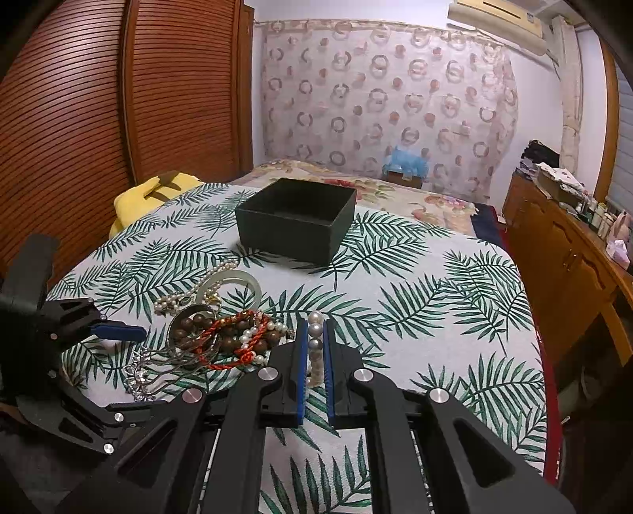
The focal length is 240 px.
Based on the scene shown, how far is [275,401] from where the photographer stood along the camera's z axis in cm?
6.9

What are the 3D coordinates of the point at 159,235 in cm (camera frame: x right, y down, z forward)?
(-26.2, -5.3, 34.9)

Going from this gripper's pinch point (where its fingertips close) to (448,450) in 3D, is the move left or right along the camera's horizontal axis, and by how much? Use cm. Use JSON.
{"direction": "right", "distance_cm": 3.4}

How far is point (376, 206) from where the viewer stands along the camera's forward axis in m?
1.122

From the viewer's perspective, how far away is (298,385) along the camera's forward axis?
0.253 ft

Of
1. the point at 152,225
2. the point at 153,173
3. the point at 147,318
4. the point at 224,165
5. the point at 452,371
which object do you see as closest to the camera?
the point at 452,371

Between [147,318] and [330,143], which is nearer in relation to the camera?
[147,318]

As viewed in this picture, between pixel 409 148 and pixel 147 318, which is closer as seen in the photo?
pixel 147 318

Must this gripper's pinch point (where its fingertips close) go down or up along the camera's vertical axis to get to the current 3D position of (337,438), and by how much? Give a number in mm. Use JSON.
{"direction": "down", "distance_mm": 86}

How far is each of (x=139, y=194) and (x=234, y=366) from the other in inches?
28.15

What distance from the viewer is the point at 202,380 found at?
172 millimetres

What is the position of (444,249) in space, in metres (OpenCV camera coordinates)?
(0.193, -0.026, 0.328)

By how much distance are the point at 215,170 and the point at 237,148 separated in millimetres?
230

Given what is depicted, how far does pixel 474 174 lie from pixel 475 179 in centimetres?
4.7

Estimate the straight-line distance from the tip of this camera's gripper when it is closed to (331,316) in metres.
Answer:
0.106

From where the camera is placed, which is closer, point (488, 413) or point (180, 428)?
point (180, 428)

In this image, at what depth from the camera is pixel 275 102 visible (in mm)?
1917

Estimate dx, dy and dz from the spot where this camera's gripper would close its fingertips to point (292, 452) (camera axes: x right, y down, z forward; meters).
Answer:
(-0.017, 0.093, 0.004)

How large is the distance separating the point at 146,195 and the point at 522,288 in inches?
38.38

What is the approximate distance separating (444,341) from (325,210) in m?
0.258

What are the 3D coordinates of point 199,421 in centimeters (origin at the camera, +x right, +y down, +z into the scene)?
(-3.5, 4.6, 5.6)

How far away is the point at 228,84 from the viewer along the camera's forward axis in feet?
3.344

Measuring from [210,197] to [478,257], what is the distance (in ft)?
1.686

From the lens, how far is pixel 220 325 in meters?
0.193

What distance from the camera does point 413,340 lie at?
0.210 m

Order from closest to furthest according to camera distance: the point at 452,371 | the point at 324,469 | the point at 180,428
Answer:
1. the point at 180,428
2. the point at 324,469
3. the point at 452,371

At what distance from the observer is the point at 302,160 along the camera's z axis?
86.58 inches
